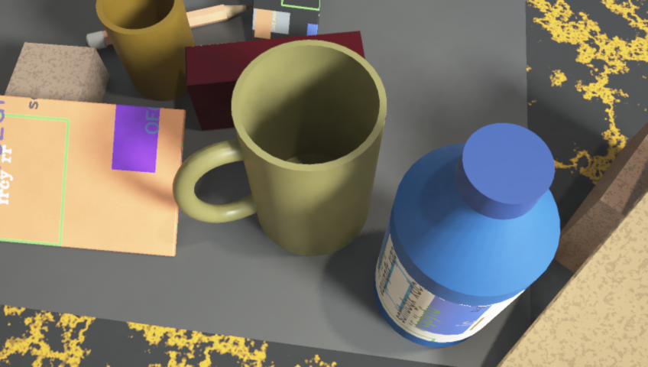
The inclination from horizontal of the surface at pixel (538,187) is 0 degrees.
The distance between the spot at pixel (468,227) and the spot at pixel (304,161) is 16 cm.
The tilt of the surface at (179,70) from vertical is 1 degree.
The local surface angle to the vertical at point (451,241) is 34 degrees.
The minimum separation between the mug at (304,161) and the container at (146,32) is 8 cm.
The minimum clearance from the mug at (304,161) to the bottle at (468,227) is 2 cm.
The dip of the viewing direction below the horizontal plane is 64 degrees.
